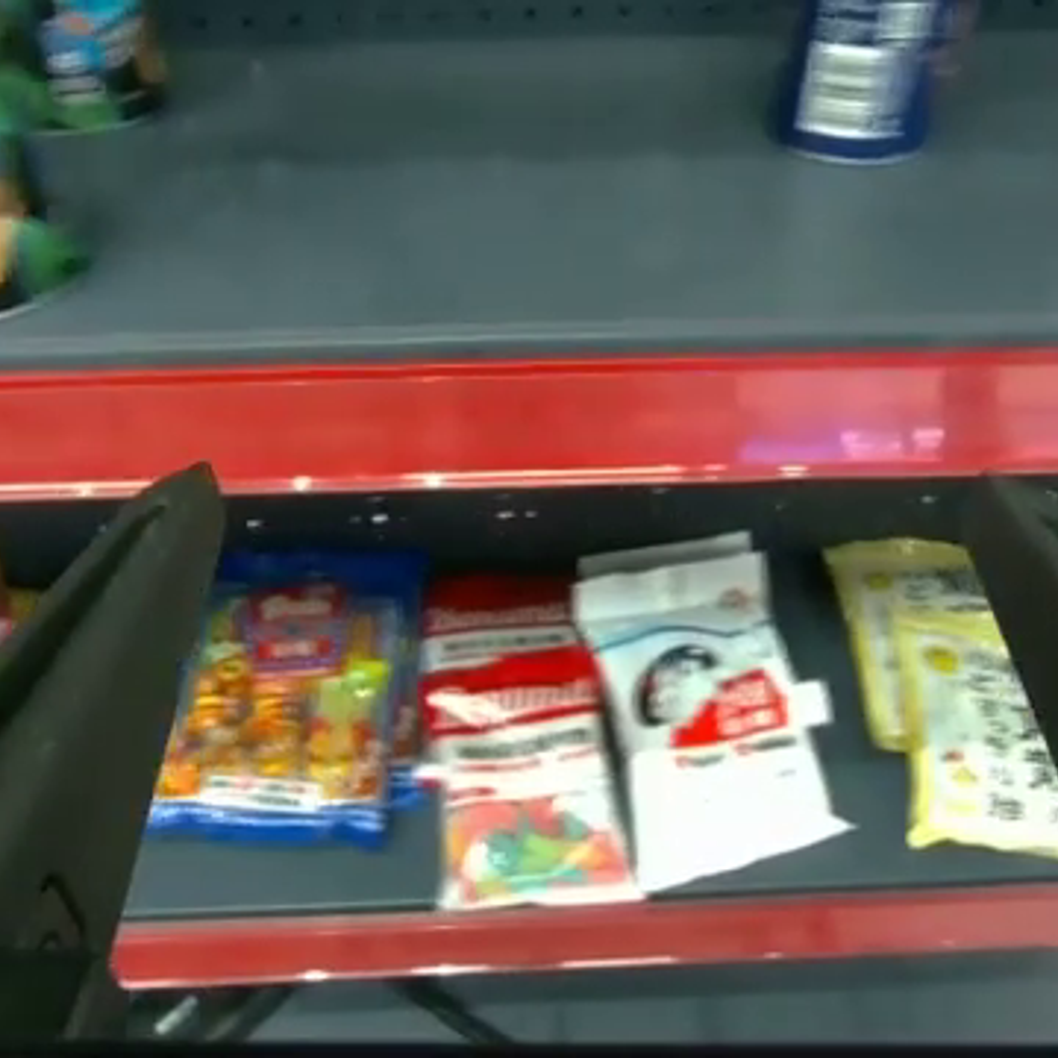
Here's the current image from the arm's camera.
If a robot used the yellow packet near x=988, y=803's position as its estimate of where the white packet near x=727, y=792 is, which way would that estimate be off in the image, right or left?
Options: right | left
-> right
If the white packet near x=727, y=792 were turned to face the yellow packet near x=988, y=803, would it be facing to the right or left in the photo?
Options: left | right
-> right
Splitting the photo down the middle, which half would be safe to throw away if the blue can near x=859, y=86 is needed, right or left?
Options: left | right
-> left
